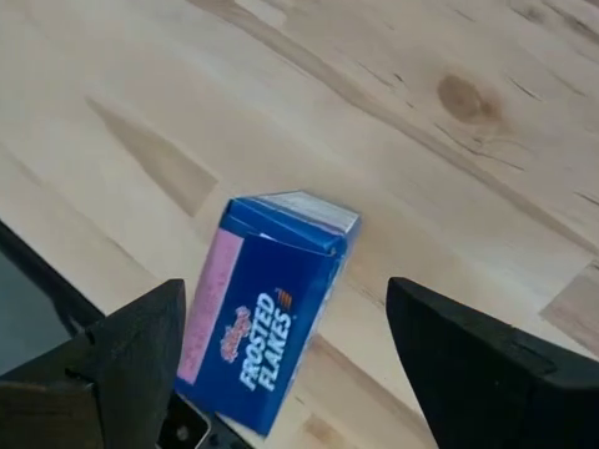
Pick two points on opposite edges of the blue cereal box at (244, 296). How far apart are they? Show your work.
True size ≈ 4.0 cm
Edge pixels: (200, 278), (314, 326)
Apparent size = sqrt((314 - 200)^2 + (326 - 278)^2) = 124 px
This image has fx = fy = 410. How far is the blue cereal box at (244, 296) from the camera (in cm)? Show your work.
Depth = focal length * true size / apparent size = 410 * 4.0 / 124 = 13.2 cm
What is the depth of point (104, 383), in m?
0.062
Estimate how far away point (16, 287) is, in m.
0.325
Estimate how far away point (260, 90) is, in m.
0.245
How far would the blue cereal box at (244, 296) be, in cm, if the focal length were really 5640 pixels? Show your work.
Depth = focal length * true size / apparent size = 5640 * 4.0 / 124 = 181.9 cm
